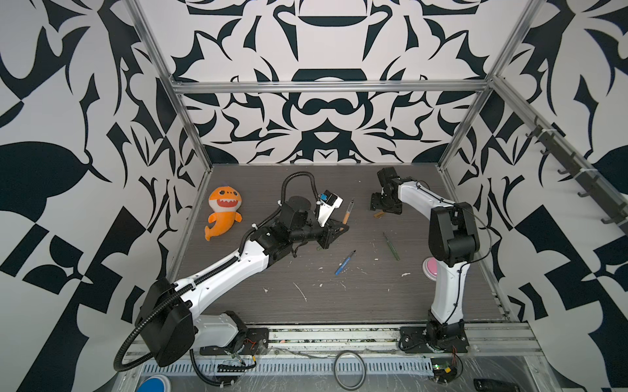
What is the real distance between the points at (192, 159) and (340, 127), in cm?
70.6
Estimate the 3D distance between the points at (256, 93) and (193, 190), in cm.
55.9
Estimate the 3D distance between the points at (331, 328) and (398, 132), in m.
0.876
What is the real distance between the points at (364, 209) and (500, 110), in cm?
61.2
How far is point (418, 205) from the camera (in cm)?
67.5
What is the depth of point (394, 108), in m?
1.072
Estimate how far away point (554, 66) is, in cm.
71.2
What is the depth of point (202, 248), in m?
0.957
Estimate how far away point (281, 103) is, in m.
1.035
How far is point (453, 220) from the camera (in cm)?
61.1
